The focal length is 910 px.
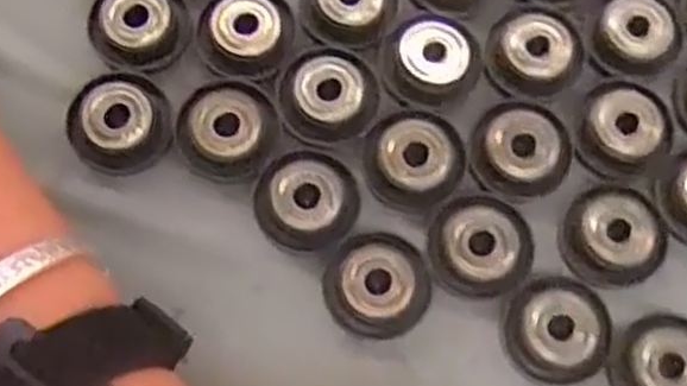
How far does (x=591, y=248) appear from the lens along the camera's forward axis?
0.285 m

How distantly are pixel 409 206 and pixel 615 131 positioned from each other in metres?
0.070

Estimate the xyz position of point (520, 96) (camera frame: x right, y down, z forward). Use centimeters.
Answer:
(5.7, -3.1, 29.7)

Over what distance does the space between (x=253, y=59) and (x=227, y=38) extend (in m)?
0.011

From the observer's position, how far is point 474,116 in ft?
0.957

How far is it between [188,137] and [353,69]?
5.7cm

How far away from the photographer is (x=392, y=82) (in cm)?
29.4

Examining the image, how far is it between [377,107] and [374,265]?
0.052m

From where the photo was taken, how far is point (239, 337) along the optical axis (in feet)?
0.902

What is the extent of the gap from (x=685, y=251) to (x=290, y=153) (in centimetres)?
12.7

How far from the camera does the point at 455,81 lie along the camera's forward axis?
11.49 inches

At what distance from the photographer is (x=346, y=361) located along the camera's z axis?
275 millimetres

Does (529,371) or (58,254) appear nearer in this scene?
(58,254)

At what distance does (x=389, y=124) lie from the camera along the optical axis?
290 mm

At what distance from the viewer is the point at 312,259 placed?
283mm

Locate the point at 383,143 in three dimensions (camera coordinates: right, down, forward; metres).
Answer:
(0.013, -0.016, 0.288)

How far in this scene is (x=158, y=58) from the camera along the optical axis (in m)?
0.294

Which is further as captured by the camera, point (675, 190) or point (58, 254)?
point (675, 190)

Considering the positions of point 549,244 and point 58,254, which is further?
point 549,244

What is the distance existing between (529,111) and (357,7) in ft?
0.215

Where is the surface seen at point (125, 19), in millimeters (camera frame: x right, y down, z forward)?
(-71, -56, 294)
